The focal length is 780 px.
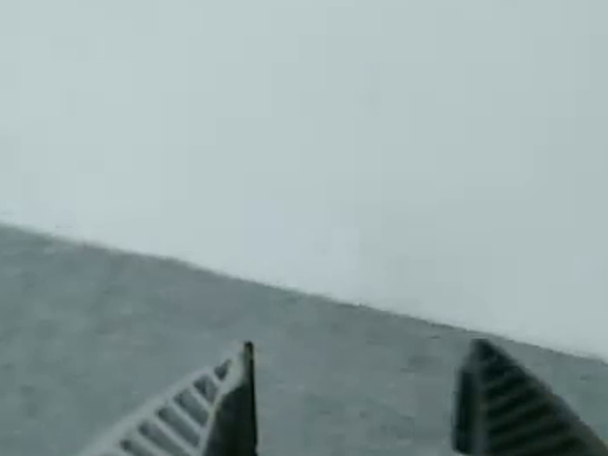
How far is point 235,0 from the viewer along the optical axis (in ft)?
1.419

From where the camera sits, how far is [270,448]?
34.9cm

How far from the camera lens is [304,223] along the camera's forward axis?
51.6 cm

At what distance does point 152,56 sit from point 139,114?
40 millimetres

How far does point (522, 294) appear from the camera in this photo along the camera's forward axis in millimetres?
530

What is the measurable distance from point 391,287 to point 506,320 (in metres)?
0.083

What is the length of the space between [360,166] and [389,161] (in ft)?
0.062

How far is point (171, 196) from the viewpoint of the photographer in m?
0.517

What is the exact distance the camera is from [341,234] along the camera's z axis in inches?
20.48

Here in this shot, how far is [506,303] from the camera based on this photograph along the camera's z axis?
53.5 centimetres

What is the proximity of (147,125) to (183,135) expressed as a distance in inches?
0.91

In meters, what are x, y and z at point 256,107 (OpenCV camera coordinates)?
(-0.029, -0.073, 0.477)

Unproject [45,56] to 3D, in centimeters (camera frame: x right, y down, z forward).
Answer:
(-15.4, -10.2, 47.1)

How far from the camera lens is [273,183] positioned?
0.499 meters

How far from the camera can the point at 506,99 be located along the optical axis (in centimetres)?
45.1

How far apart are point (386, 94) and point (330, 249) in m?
0.118

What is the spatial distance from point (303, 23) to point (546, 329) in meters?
0.269

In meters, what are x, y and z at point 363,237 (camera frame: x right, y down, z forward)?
(0.040, 0.006, 0.521)
